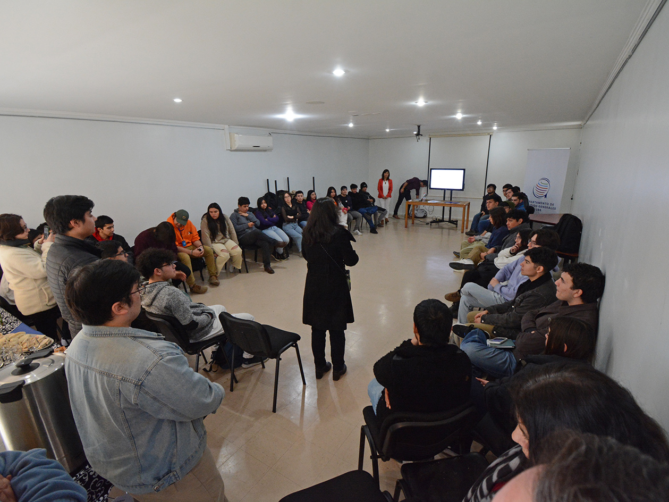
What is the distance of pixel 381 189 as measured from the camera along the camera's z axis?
9.40 metres

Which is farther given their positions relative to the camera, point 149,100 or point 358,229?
point 358,229

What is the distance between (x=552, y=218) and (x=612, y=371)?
473 cm

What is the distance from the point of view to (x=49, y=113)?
14.2ft

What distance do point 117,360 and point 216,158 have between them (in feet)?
20.7

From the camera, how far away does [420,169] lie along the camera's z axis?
1011 cm

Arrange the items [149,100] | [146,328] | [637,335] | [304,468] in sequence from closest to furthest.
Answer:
[637,335] < [304,468] < [146,328] < [149,100]

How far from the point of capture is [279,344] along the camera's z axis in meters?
2.31

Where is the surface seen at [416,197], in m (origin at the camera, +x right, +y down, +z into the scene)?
(2.57, -1.66, 9.99)

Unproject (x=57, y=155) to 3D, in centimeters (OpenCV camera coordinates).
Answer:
(-376, -131, 455)

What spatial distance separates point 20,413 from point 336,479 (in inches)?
42.9

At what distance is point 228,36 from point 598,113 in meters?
4.34

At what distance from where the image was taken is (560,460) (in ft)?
1.46

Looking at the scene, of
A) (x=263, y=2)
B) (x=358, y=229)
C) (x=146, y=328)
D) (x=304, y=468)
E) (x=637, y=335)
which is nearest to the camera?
(x=637, y=335)

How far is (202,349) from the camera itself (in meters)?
2.42

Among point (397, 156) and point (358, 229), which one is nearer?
point (358, 229)

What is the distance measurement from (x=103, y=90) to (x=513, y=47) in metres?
3.50

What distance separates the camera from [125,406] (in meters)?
1.06

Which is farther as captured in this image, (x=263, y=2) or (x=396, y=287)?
(x=396, y=287)

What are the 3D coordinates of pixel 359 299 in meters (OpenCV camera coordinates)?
(0.33, 0.61, 4.13)

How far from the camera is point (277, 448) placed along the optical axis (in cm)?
200

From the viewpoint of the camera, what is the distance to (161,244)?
425 cm

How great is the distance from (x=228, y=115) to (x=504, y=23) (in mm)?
4435
